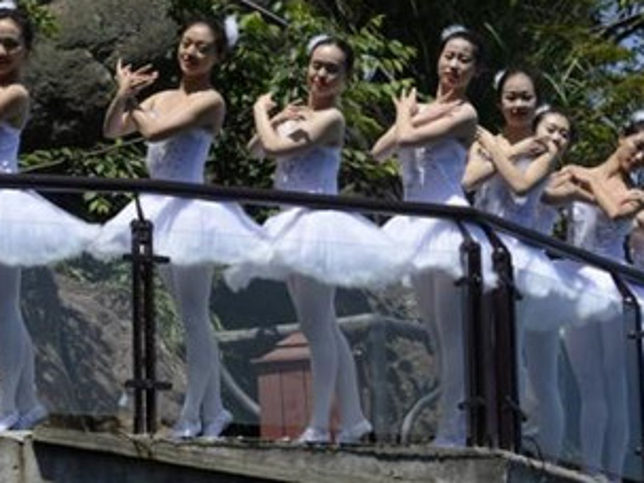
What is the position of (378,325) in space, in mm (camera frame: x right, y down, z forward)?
(275, 410, 16776)

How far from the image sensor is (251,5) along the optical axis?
23473mm

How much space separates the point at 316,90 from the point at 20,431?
7.21 ft

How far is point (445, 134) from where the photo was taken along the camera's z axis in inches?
665

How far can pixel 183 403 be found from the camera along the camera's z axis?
1630 cm

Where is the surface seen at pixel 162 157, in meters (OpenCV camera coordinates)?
(-0.77, -0.40, 16.48)

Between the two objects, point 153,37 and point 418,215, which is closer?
point 418,215

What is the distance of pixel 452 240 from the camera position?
1682 centimetres

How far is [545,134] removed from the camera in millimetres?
17856

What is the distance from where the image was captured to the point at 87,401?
53.3 ft

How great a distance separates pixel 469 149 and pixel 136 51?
647cm

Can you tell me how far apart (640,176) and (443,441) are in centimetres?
935

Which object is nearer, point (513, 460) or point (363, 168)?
point (513, 460)

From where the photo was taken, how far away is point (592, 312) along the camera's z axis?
698 inches

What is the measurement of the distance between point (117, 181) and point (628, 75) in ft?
40.0

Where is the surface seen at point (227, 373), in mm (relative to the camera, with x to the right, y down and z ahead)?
(-455, 638, 16476)

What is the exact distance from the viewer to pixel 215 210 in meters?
16.4

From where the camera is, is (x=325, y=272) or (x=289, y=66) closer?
(x=325, y=272)

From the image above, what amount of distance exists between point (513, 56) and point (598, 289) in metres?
9.77

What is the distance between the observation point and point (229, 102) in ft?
73.5

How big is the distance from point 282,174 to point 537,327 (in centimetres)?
153
